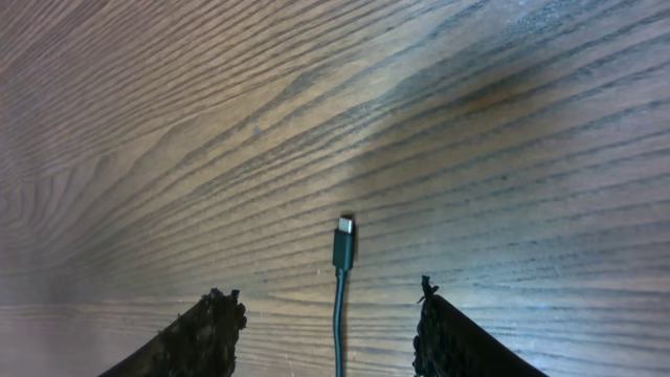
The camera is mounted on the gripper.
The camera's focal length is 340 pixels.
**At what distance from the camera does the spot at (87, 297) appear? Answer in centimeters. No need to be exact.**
About 33 cm

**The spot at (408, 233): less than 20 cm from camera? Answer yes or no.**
Yes

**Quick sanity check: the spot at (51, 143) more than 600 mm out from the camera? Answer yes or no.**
No

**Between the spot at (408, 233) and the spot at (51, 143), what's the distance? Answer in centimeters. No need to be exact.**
About 30 cm

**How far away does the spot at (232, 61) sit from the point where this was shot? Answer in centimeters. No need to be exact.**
About 18 cm

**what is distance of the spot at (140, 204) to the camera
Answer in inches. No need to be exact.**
About 10 in

